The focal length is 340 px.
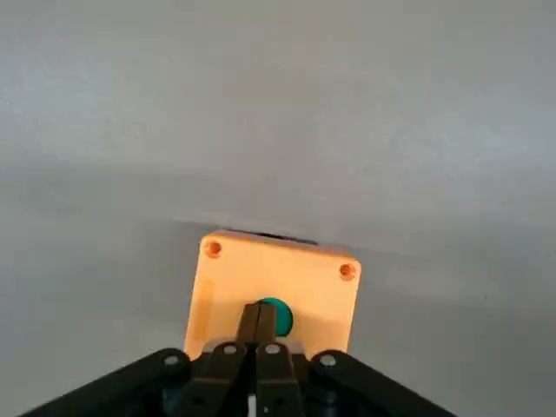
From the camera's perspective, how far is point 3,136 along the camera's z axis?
222 millimetres

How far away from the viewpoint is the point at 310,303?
0.158 metres

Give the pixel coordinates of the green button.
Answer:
[278,317]

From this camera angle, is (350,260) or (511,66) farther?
(511,66)

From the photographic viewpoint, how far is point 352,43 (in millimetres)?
218

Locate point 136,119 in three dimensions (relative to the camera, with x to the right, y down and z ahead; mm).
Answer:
(-94, -62, 222)

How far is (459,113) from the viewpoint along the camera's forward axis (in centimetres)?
22.4

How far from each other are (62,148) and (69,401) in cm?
19.0

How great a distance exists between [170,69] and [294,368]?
0.648 ft

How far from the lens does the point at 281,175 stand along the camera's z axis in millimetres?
228

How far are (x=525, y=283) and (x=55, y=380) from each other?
1.138 feet

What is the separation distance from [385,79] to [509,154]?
0.327 feet

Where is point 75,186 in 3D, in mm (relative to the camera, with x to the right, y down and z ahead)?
(-139, -18, 227)

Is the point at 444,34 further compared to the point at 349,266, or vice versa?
the point at 444,34

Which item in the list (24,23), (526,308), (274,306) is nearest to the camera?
(274,306)

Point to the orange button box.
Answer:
(274, 278)

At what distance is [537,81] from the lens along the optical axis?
0.728 feet

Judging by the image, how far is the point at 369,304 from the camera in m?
0.239

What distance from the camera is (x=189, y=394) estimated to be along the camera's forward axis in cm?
8.0
